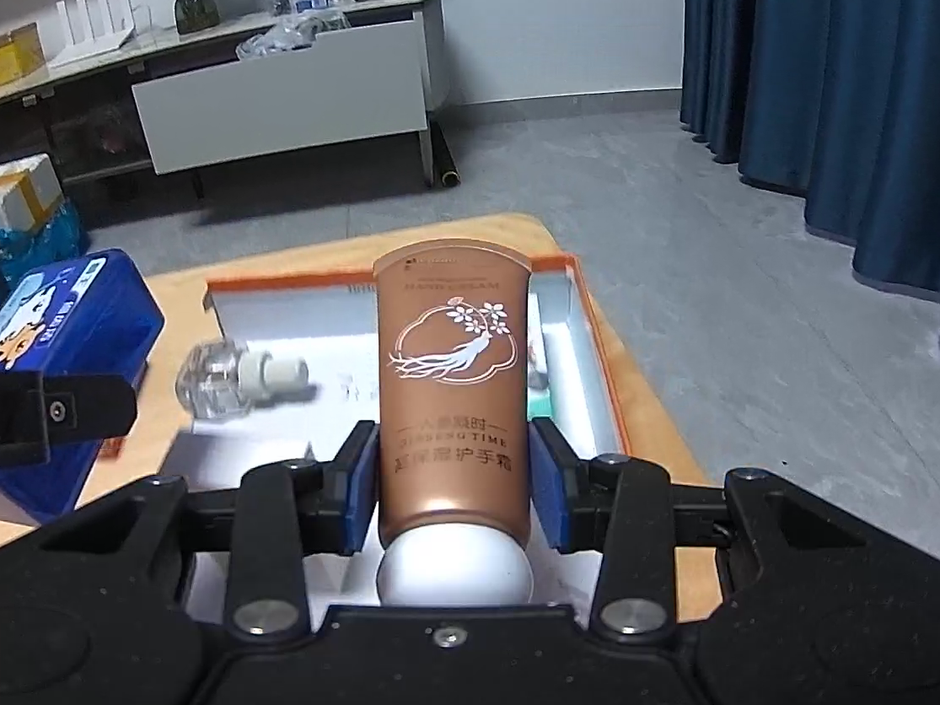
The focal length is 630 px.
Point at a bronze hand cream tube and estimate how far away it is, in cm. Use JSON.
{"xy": [453, 393], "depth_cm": 13.4}
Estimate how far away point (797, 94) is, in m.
1.18
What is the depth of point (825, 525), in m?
0.07
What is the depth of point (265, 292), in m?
0.38
